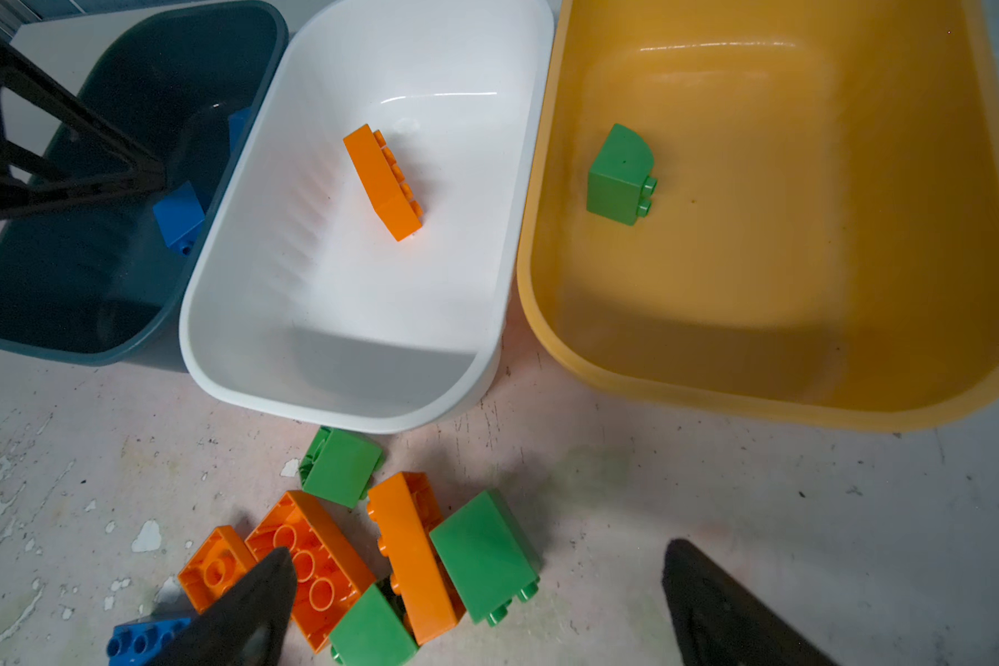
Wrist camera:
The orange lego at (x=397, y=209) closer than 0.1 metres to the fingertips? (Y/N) N
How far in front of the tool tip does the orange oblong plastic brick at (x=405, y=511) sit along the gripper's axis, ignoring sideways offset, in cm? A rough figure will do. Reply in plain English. Moving straight along its axis, the tool tip reaches the level of the orange oblong plastic brick at (x=405, y=511) after 6 centimetres.
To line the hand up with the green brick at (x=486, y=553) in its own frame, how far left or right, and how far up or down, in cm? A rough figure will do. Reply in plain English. In the tool frame, pointing the fingers straight at the green brick at (x=486, y=553) calls for a shift of 1 centimetre right and 6 centimetres down.
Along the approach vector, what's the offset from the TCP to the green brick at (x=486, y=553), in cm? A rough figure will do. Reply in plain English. Depth-wise, along the approach, the green brick at (x=486, y=553) lies in front of the fingers by 4 centimetres.
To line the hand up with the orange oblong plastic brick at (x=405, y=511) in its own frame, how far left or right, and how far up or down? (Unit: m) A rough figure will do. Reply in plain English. To center the orange oblong plastic brick at (x=405, y=511) on the tool axis, the gripper moves 0.03 metres left and 0.05 metres down.
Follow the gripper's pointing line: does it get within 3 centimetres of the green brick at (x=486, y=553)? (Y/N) N
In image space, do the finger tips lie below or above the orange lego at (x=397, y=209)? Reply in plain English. The finger tips appear below the orange lego at (x=397, y=209) in the frame.
